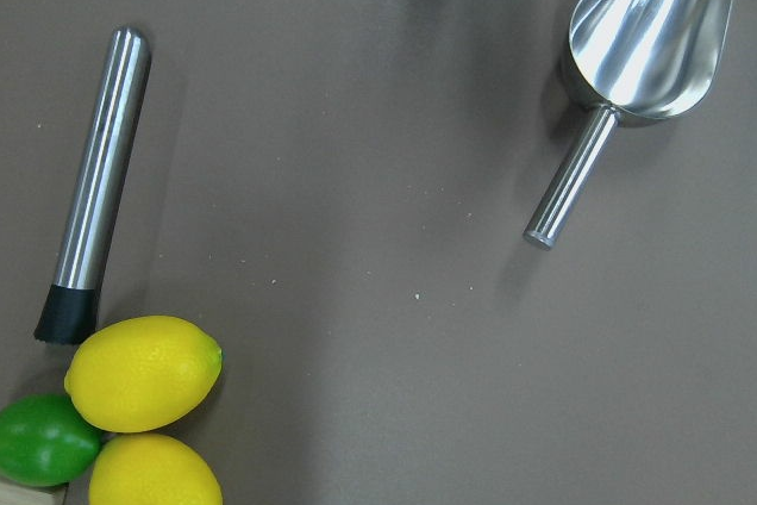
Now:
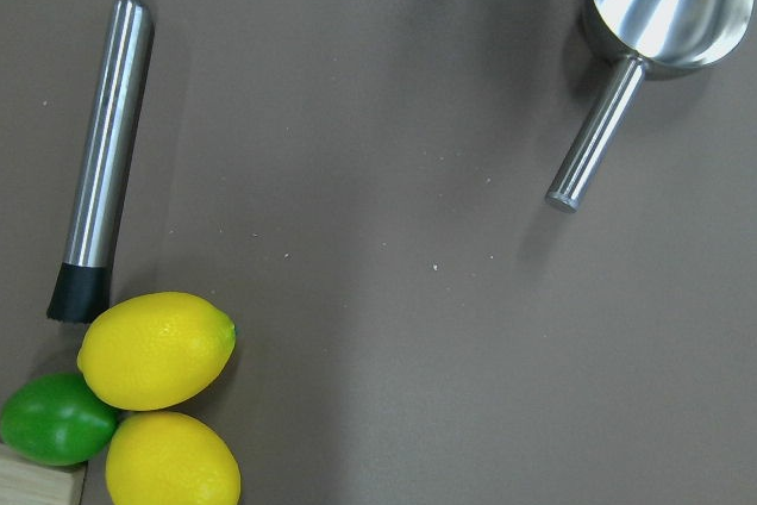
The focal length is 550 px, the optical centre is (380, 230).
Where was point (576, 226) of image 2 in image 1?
[552, 260]
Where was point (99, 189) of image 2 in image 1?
[91, 213]
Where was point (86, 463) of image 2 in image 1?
[67, 484]
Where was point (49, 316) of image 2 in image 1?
[37, 336]
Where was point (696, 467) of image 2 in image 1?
[661, 493]
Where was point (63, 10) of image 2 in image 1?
[62, 36]
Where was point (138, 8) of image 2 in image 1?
[137, 39]
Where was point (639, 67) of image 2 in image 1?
[612, 115]
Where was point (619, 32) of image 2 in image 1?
[594, 82]
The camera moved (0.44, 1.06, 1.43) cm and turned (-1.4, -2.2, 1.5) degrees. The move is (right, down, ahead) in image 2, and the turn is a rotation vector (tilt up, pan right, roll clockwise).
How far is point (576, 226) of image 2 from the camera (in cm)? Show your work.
Same point in image 1: (552, 260)
Lens distortion: small
With the camera's turn undone = (552, 260) rotated by (1.4, 2.2, -1.5) degrees = (576, 242)
Parallax in y = 242 − 226 = 16 px
Pixels from centre = 242 − 230 = 12 px
Depth = (focal length × move down − pixels from centre × move ahead) / parallax = (550 × 1.06 − 12 × 1.43) / 16 = (583 − 17.16) / 16 = 565.84 / 16 = 35.4 cm
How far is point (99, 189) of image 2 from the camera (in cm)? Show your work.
Same point in image 1: (91, 213)
Lens distortion: small
With the camera's turn undone = (91, 213) rotated by (1.4, 2.2, -1.5) degrees = (117, 207)
Parallax in x = 117 − 99 = 18 px
Pixels from centre = 117 − 380 = -263 px
Depth = (focal length × move right − pixels from centre × move ahead) / parallax = (550 × 0.44 − (-263) × 1.43) / 18 = (242 − (-376.09)) / 18 = 618.09 / 18 = 34.3 cm
